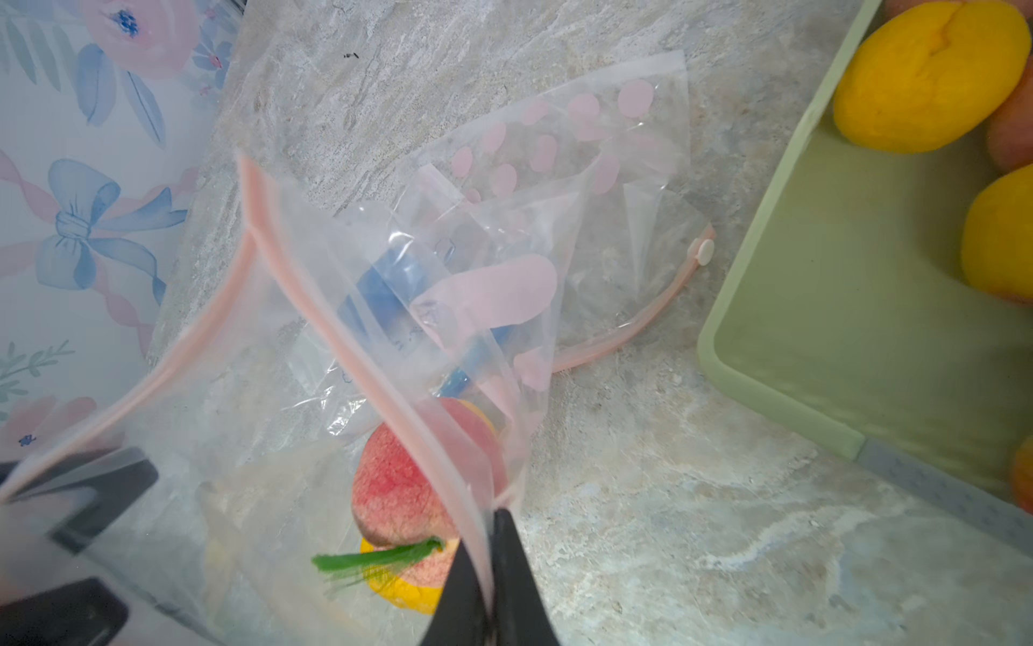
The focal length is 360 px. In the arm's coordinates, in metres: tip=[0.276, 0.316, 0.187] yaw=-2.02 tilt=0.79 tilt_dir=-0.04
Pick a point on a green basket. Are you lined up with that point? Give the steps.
Green basket: pixel (851, 339)
Spot straight below the gripper: (587, 462)
Error right in the picture ~ 0.157 m
Error up in the picture ~ 0.071 m
Picture right, in the arm's axes = (cos(yaw), sin(yaw)) = (cos(-2.02), sin(-2.02)) = (-0.434, -0.901)
Picture up, in the arm's axes = (-sin(yaw), cos(yaw)) = (0.901, -0.434)
Move = error right * picture right + error up * picture up = 0.157 * (-0.434, -0.901) + 0.071 * (0.901, -0.434) = (-0.004, -0.172) m
New position = tip + move = (0.276, 0.316) + (-0.004, -0.172) = (0.272, 0.144) m
Length of the move = sqrt((-0.004)**2 + (-0.172)**2) = 0.172 m
Lined up (within 0.02 m)? 0.172 >= 0.02, so no
